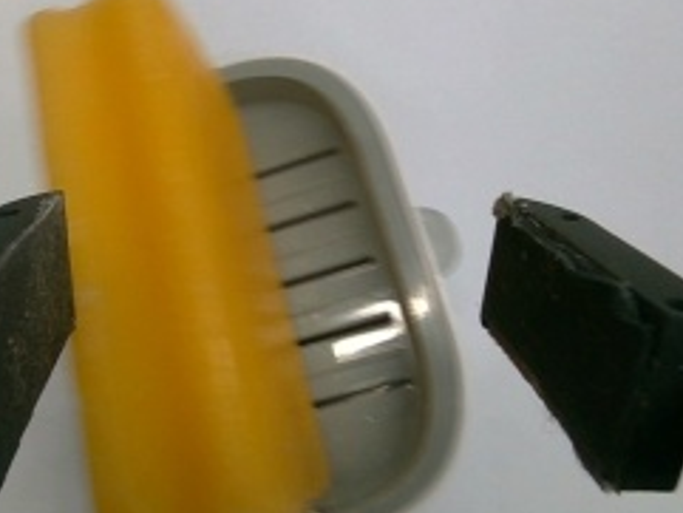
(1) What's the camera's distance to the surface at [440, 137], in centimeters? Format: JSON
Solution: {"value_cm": 24.0}
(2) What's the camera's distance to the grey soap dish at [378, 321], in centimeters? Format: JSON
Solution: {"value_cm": 16.7}
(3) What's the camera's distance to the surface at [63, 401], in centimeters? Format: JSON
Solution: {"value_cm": 17.4}
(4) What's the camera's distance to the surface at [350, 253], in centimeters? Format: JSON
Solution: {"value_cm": 17.2}
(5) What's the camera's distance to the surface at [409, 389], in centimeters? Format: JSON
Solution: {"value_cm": 16.2}
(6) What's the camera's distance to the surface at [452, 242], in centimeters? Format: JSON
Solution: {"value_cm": 21.5}
